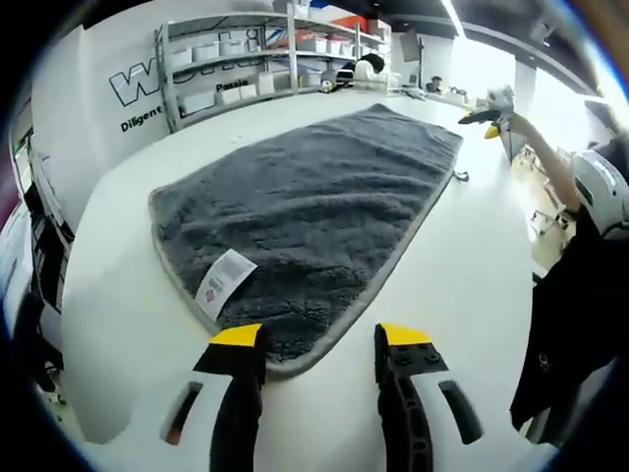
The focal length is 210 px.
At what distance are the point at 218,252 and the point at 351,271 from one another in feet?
0.36

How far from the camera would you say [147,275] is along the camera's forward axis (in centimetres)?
15.4

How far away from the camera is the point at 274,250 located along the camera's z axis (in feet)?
0.54

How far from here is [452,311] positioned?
12.3 centimetres

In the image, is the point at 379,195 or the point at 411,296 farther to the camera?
the point at 379,195

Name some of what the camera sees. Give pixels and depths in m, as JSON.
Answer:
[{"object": "white table", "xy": [463, 285], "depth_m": 0.137}, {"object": "dark grey towel", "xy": [305, 202], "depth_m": 0.210}, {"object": "white label", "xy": [222, 282], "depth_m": 0.140}]

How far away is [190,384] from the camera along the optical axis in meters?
0.05

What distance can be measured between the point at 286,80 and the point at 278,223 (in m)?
3.04

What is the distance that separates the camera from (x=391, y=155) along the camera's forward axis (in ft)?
0.96

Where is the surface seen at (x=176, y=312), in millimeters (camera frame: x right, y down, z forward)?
(-112, 61, 128)

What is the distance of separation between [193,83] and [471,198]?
2869 millimetres

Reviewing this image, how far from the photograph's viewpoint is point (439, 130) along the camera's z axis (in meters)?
0.46

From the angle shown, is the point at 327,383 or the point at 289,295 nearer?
the point at 327,383

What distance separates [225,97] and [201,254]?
2.49m

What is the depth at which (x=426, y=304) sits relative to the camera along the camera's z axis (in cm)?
13.0

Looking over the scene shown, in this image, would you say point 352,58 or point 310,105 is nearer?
point 310,105

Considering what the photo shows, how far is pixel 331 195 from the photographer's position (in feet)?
0.72

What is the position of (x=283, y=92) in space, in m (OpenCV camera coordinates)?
(-0.447, -1.807, 2.185)
